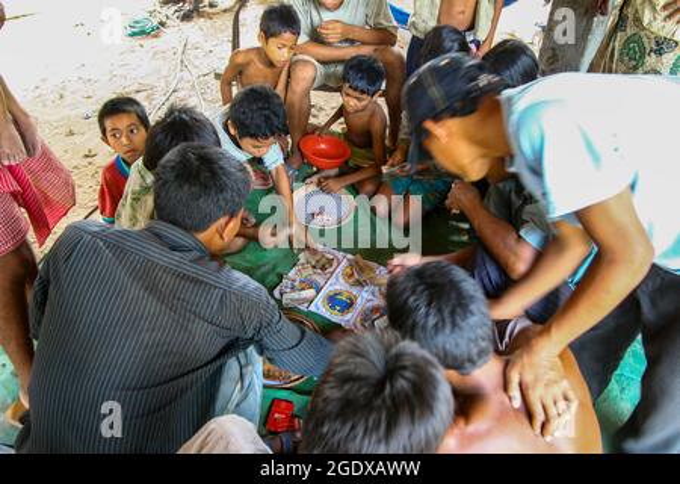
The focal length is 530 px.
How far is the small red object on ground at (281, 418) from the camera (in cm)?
212.9
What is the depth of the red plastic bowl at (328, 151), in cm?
357.2
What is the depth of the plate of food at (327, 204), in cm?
319.4
